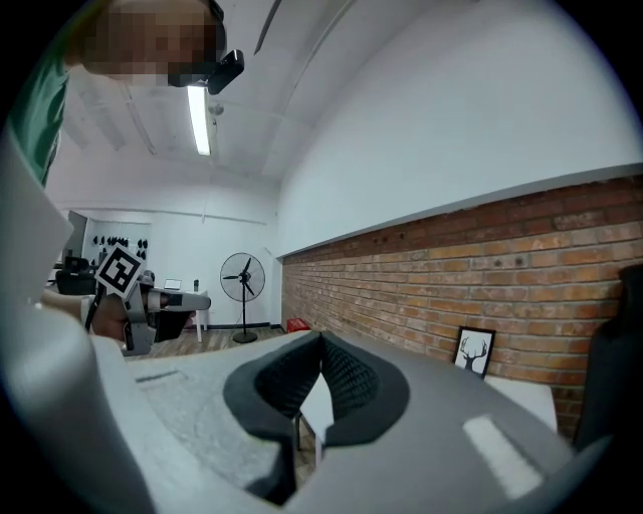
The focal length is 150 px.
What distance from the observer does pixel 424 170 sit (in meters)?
0.534

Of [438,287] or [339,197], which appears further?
[339,197]

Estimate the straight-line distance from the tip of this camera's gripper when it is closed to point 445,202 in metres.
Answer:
0.644

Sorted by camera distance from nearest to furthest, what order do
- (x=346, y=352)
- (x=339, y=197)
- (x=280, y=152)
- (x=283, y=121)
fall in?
(x=346, y=352), (x=339, y=197), (x=283, y=121), (x=280, y=152)

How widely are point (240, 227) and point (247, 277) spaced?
3.766ft

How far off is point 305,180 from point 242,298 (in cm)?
208.7

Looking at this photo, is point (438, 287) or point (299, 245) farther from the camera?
point (299, 245)

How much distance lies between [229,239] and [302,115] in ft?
8.098

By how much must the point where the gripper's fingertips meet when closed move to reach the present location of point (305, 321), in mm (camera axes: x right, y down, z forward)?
(-210, 783, 1696)

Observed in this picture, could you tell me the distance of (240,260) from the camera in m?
2.356

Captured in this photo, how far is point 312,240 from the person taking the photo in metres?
1.474

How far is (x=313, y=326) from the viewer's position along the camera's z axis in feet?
5.276

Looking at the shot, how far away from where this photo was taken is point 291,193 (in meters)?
2.330

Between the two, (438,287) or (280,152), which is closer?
(438,287)

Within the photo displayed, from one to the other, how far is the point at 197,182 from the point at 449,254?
155.98 inches

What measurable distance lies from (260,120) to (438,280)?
9.029 ft

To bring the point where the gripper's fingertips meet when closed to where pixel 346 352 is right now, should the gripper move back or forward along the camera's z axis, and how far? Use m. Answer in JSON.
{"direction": "back", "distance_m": 0.028}

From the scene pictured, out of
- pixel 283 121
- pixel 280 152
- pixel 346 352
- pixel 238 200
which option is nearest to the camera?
pixel 346 352

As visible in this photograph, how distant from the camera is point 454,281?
0.526m

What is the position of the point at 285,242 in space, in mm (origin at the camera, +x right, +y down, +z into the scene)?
(-595, -205, 2361)

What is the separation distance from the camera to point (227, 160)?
2451 mm

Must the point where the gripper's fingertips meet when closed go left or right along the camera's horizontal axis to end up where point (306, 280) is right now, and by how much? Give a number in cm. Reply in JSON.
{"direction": "left", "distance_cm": 19.8}

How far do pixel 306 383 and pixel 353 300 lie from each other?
41.79 inches

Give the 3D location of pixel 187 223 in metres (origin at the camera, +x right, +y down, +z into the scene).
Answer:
(-2.623, -0.618, 2.312)

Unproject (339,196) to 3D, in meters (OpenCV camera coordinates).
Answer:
(0.122, -0.457, 1.121)

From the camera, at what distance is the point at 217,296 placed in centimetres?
246.7

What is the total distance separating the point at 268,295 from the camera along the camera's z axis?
9.579ft
